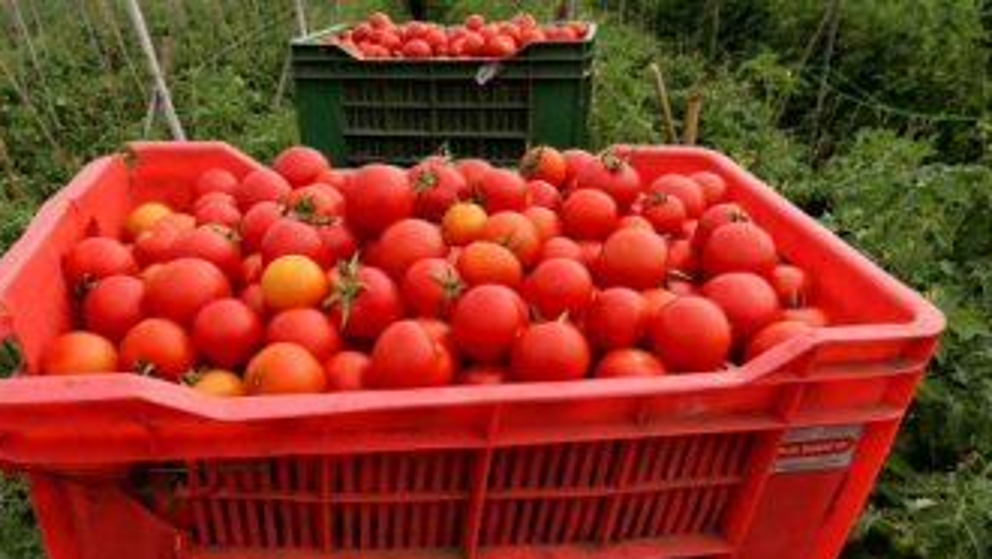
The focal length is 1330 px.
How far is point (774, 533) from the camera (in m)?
0.79
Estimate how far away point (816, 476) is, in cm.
77.3
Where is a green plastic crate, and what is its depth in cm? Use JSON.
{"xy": [440, 103], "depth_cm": 183.0}
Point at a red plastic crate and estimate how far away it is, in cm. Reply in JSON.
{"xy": [440, 470], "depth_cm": 73.7}
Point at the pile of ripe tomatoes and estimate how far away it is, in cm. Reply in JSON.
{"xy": [431, 274], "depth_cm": 86.4}
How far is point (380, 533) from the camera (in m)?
0.76
